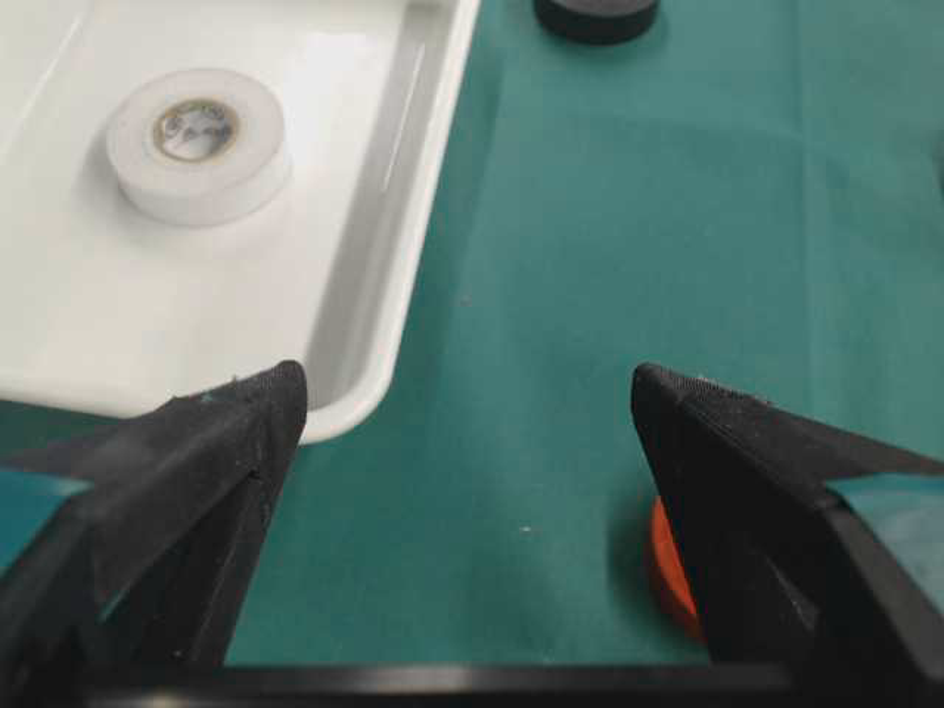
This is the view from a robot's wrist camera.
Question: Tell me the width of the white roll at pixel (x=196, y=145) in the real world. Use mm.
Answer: 73 millimetres

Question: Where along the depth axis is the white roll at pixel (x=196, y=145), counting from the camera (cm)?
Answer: 41.2 centimetres

